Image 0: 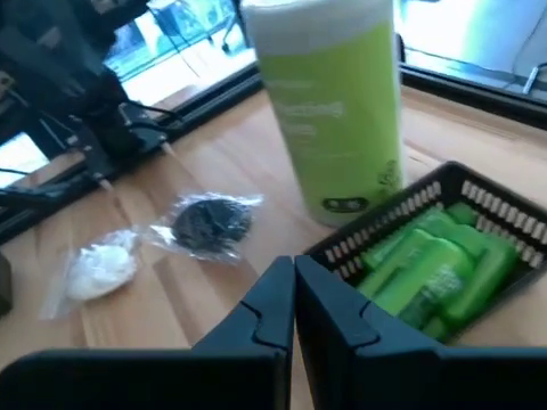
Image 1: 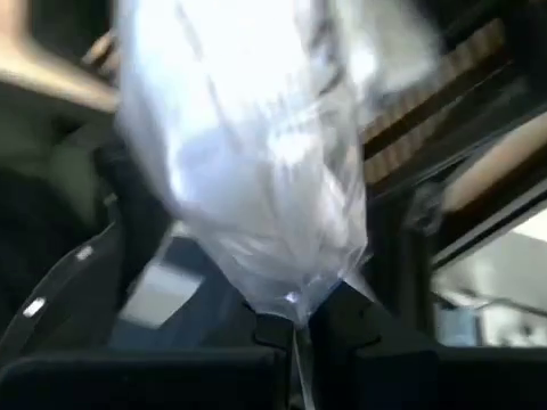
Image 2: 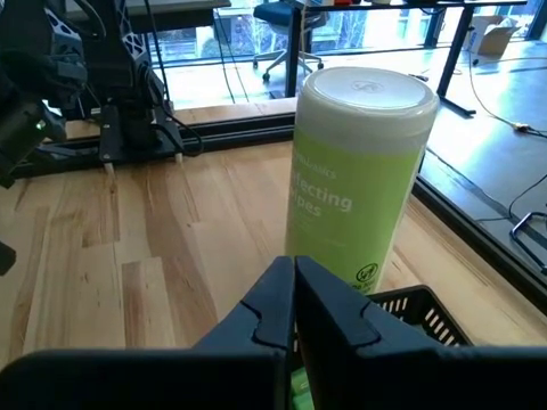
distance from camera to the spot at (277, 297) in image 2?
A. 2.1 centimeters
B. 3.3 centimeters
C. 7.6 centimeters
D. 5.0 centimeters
C.

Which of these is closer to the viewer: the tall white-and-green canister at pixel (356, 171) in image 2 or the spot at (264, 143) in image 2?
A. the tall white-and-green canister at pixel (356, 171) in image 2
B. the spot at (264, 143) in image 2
A.

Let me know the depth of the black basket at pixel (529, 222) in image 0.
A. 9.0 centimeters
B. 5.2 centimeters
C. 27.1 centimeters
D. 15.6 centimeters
C.

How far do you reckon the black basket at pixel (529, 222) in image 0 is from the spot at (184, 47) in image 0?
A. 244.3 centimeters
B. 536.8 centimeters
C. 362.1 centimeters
C.

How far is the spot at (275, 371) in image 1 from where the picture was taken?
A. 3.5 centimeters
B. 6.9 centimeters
A.

